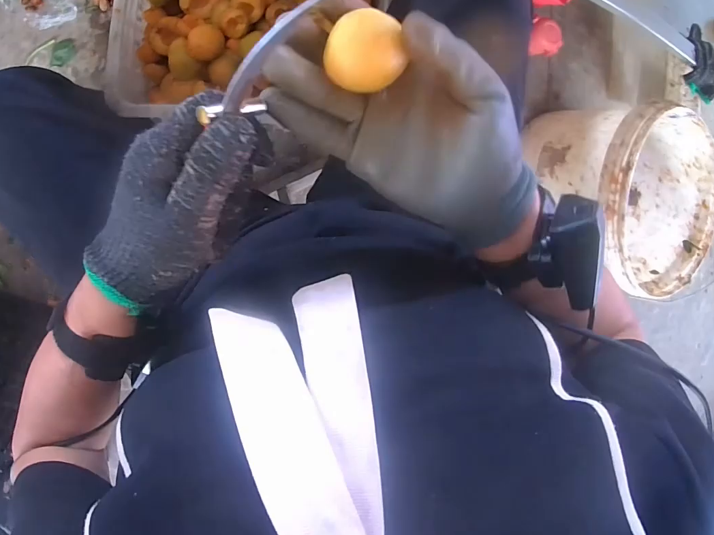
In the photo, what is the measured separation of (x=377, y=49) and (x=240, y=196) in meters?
0.112

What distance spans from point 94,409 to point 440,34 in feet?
1.055

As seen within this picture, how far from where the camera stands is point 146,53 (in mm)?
466

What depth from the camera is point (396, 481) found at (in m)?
0.148

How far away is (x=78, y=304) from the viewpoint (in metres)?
0.213

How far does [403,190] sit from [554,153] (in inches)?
23.97

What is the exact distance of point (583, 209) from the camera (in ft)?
0.693

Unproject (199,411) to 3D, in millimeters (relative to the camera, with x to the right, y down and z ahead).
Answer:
(-73, 71, 183)

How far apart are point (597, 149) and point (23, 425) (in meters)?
0.805

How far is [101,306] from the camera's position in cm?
21.5

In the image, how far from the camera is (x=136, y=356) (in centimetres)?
25.6

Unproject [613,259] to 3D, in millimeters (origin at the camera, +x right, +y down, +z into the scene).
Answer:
(413, -3, 579)

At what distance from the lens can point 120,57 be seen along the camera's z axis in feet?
1.373

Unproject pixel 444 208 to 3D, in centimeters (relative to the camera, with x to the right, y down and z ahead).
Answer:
(4.9, -3.1, 22.5)

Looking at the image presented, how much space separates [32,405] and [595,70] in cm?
122.2

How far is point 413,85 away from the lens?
21.1 cm

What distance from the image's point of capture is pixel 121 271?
0.203m

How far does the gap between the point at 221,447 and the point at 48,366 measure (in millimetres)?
161
